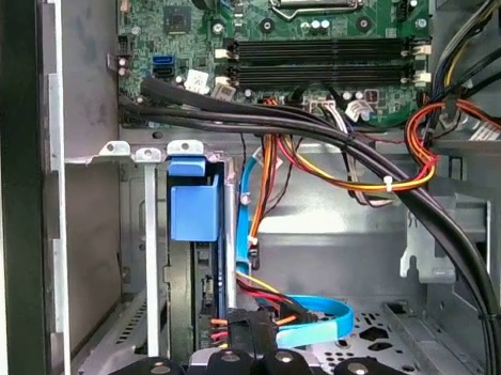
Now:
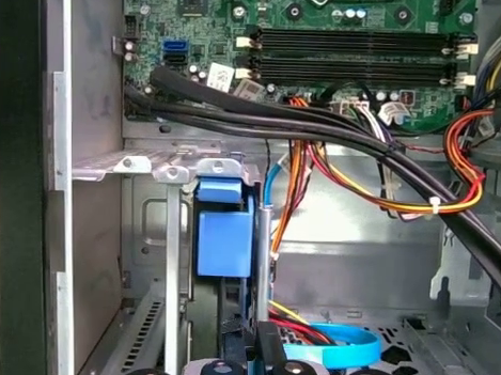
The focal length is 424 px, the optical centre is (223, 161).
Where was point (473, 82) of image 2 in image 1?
[430, 79]
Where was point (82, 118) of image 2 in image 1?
[79, 122]
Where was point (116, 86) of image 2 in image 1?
[112, 97]
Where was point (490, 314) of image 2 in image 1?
[456, 289]
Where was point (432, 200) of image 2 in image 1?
[385, 179]
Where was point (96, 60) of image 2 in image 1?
[92, 73]
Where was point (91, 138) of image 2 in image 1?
[88, 140]
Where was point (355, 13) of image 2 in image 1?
[319, 24]
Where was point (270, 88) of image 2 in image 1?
[248, 93]
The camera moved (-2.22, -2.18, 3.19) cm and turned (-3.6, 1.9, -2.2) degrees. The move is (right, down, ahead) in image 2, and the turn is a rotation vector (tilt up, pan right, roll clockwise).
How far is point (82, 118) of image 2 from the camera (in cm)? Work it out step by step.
Match in image 1: (79, 122)
Lens distortion: small
Without the rotation = (79, 122) rotated by (3.6, -1.9, 2.2) degrees = (64, 88)
Parallax in y = 88 - 118 = -30 px
Pixels from centre = 88 - 161 = -73 px
Depth = (focal length * move down - pixels from centre * move ahead) / parallax = (424 * (-2.18) - (-73) * 3.19) / (-30) = (-924.32 - (-232.87)) / (-30) = -691.45 / (-30) = 23.0 cm
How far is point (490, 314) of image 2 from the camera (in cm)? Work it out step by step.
Match in image 1: (456, 289)
Lens distortion: small
Without the rotation = (456, 289) rotated by (3.6, -1.9, 2.2) degrees = (430, 267)
Parallax in x = 430 - 490 = -60 px
Pixels from centre = 430 - 223 = 207 px
Depth = (focal length * move right - pixels from centre * move ahead) / parallax = (424 * (-2.22) - 207 * 3.19) / (-60) = (-941.28 - 660.33) / (-60) = -1601.61 / (-60) = 26.7 cm
